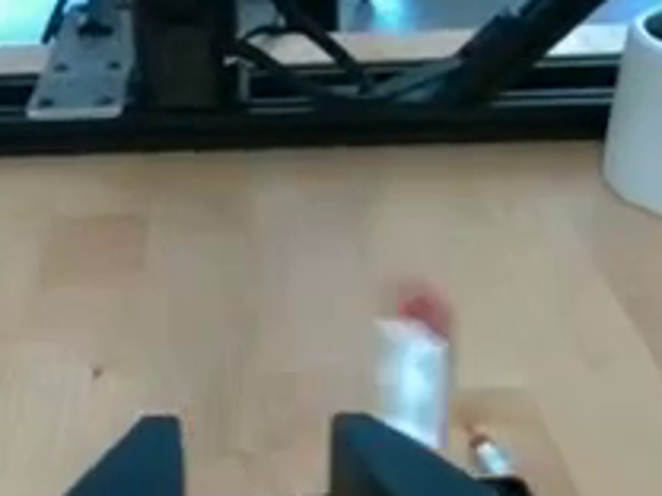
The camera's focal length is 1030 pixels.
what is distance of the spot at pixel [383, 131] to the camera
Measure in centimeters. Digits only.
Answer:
53.7
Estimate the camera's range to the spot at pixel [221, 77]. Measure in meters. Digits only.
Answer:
0.527
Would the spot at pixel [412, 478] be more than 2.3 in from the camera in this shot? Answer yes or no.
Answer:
yes
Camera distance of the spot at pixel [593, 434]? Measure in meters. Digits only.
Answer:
0.351
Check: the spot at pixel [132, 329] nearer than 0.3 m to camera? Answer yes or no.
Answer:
no
